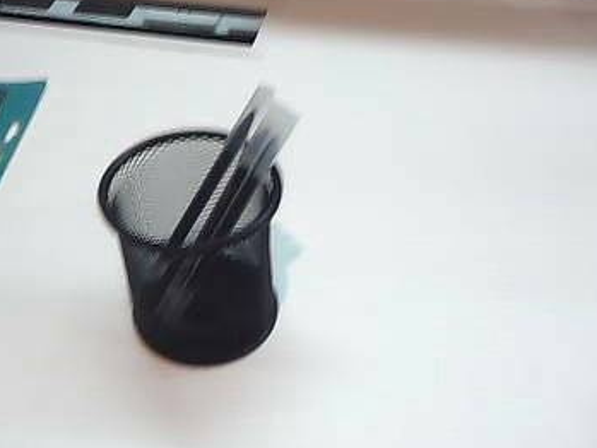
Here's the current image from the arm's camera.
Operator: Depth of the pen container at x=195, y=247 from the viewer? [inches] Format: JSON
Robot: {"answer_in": 13.7}
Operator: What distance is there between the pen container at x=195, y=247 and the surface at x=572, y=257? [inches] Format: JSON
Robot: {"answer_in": 9.9}
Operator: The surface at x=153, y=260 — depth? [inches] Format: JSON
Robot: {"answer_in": 13.9}
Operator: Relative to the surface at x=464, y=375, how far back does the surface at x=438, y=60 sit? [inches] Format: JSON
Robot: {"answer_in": 8.6}
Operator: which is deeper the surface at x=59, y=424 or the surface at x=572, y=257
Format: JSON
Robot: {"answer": "surface at x=572, y=257"}
